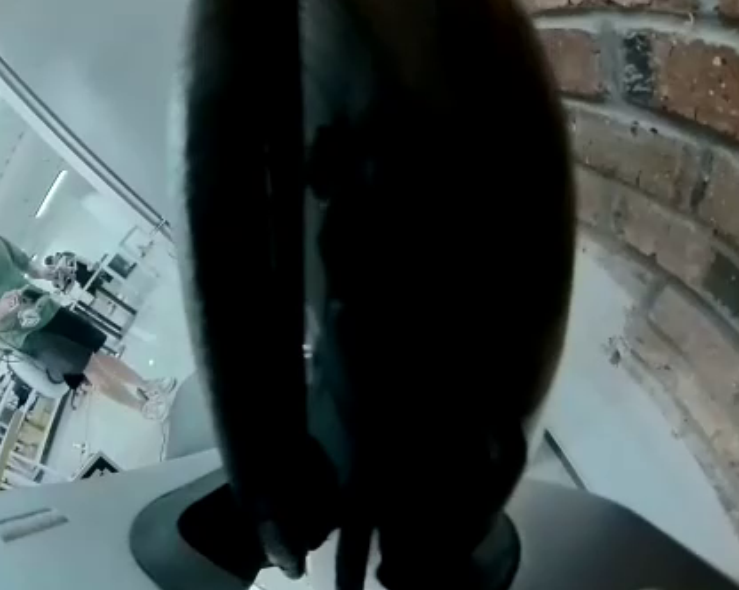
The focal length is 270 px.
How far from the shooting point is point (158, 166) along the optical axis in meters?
0.497

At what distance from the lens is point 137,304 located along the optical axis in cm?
289.7

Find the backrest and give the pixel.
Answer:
(381,164)

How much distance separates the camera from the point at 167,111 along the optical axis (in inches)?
17.30

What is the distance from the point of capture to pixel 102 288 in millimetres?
2594

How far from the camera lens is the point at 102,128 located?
15.10 inches

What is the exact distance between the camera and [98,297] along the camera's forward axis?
2.566 meters

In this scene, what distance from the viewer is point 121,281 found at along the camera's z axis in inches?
113.85
